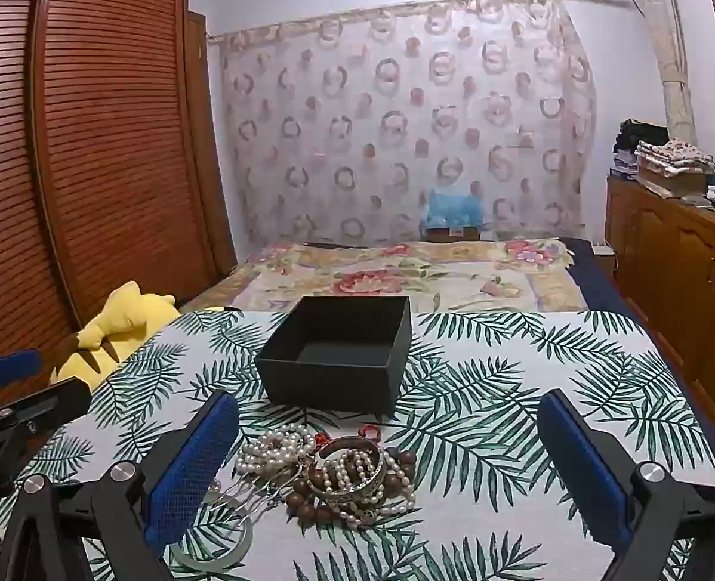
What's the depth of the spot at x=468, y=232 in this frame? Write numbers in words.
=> One hundred ninety-seven centimetres.
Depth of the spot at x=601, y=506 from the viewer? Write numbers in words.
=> Six centimetres.
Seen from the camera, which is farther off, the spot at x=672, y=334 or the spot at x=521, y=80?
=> The spot at x=521, y=80.
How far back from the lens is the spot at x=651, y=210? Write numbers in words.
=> One hundred thirty-two centimetres.
